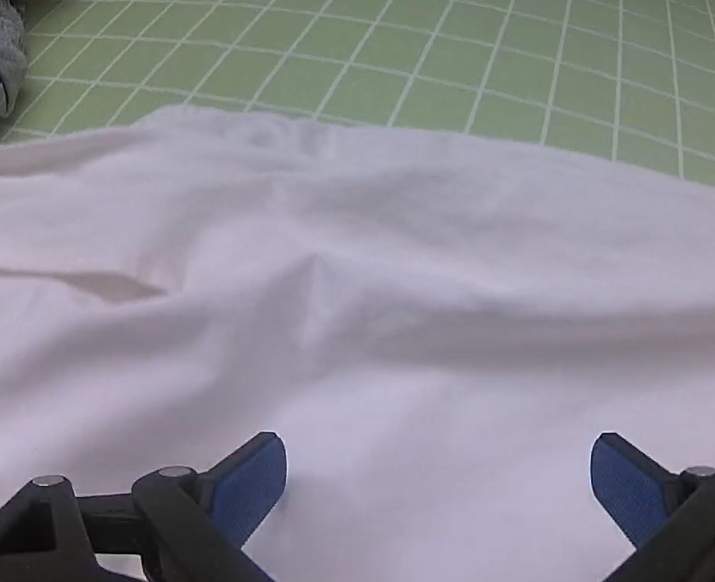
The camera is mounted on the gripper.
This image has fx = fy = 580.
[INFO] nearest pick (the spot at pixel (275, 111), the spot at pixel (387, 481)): the spot at pixel (387, 481)
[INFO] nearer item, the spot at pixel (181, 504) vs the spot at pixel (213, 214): the spot at pixel (181, 504)
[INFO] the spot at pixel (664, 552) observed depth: 6.5 centimetres
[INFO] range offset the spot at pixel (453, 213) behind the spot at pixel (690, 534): 14.4 centimetres
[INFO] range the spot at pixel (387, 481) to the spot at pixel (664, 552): 12.9 centimetres
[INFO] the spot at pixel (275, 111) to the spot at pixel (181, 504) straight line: 24.3 centimetres
